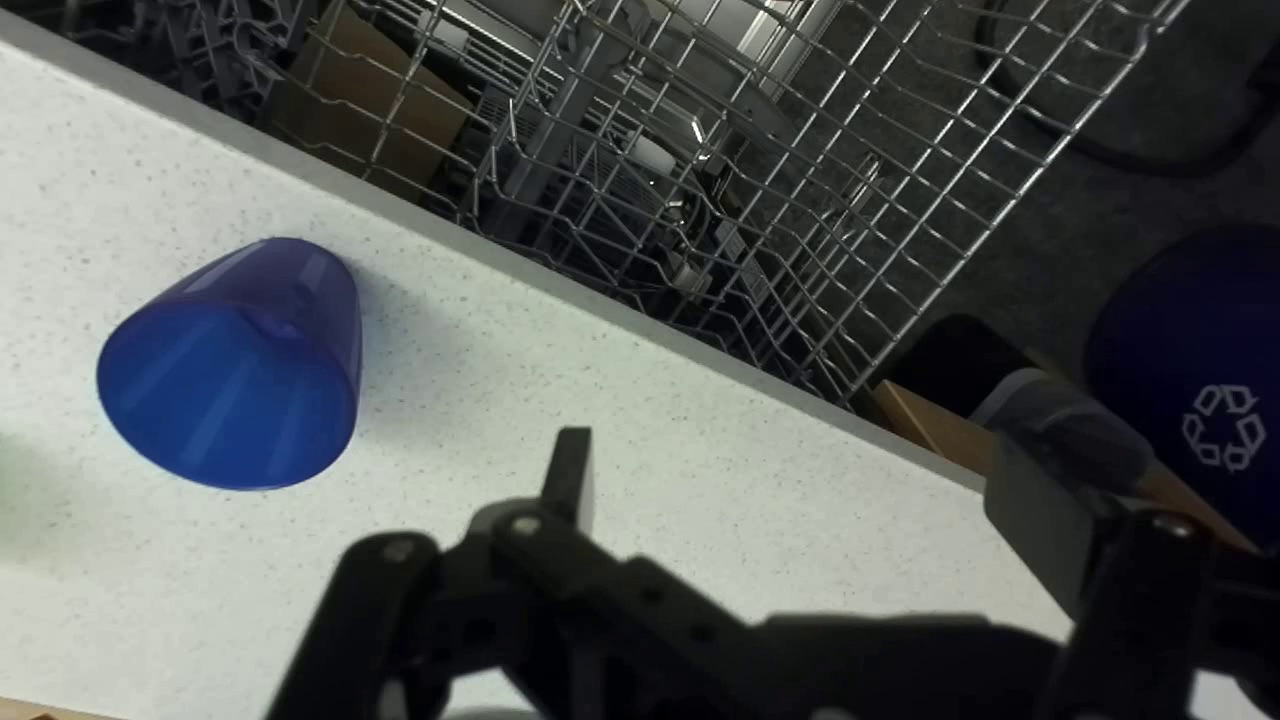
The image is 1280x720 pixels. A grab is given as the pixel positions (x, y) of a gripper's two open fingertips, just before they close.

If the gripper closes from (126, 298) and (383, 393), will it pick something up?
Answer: Yes

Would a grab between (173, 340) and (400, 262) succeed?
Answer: No

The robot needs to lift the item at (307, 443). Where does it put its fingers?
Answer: [[130, 286], [378, 401]]

